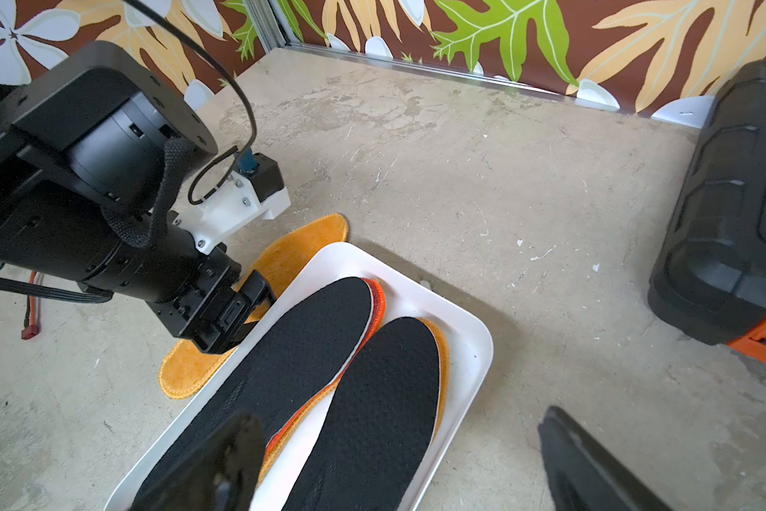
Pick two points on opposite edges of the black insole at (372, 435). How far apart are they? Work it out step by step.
Actual span ≈ 7.8 cm
Opposite edges: (327, 415), (422, 458)
Apparent span = √((422 − 327)² + (458 − 415)²) = 104 px
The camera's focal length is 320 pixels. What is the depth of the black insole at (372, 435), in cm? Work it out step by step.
Depth = focal length × actual span ÷ apparent span = 320 × 7.8 ÷ 104 = 24.0 cm
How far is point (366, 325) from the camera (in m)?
0.269
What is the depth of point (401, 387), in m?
0.247
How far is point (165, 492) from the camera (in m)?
0.065
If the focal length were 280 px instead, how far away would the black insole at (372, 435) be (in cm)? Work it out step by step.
Depth = focal length × actual span ÷ apparent span = 280 × 7.8 ÷ 104 = 21.0 cm
